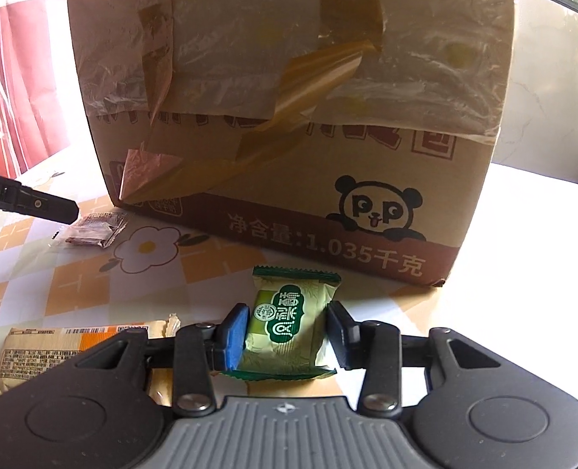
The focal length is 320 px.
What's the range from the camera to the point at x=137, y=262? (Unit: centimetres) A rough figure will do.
Maybe 21 cm.

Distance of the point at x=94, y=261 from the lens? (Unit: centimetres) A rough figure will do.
That's 21 cm.

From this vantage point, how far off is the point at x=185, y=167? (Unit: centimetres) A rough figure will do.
I'd say 13 cm.

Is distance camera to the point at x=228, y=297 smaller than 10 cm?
no

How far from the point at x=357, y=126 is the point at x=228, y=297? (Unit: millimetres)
It comes to 121 mm.

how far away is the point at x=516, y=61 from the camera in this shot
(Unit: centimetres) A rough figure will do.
97 cm.

